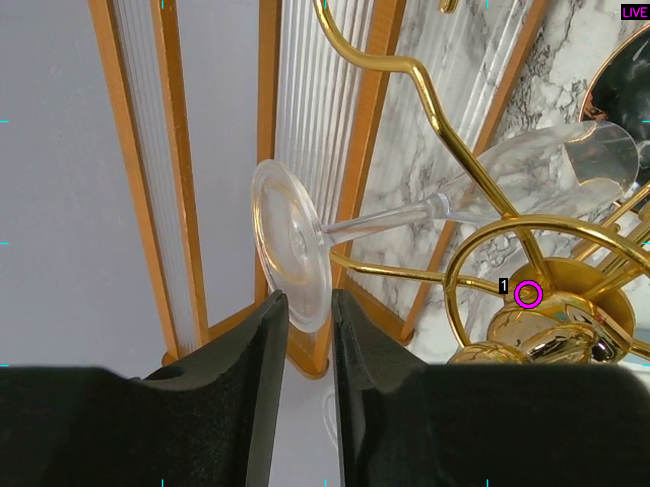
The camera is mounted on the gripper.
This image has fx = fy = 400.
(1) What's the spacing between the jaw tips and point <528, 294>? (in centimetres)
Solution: Roughly 7.4 centimetres
